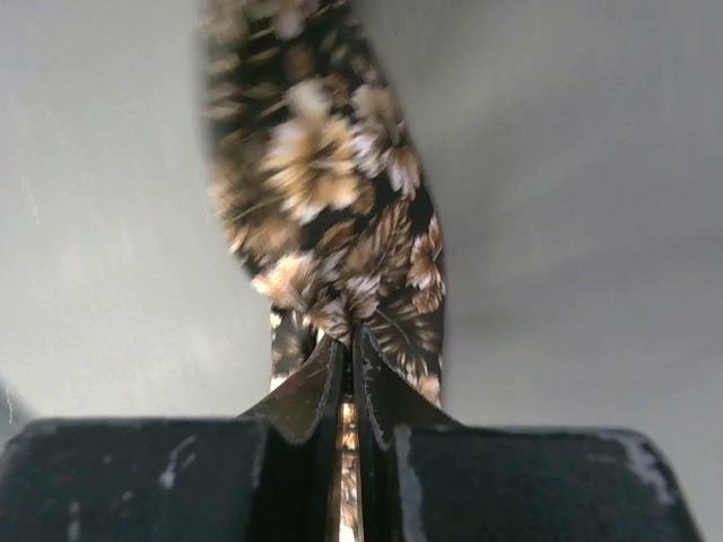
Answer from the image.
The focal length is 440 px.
Prompt: Find the depth of the spot at (98, 369). Use inches. Number only.
Response: 8.0

Prompt: Which has more distance from the camera: the spot at (26, 291) or the spot at (419, 254)?
Response: spot at (26, 291)

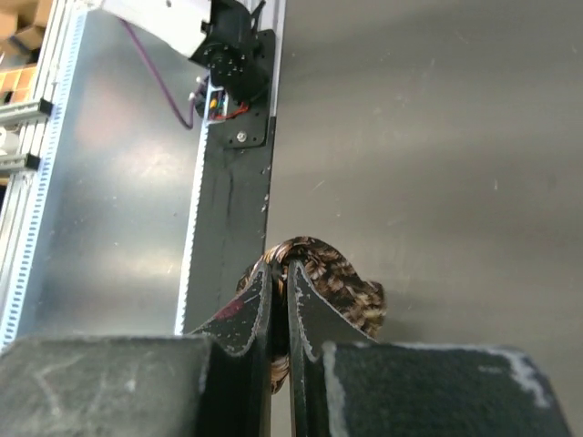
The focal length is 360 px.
Prompt: Find the depth of the spot at (187, 243). Use inches. Number only.
Response: 21.1

Prompt: Which has more distance from the camera: the spot at (253, 222) or the spot at (436, 308)?
Response: spot at (253, 222)

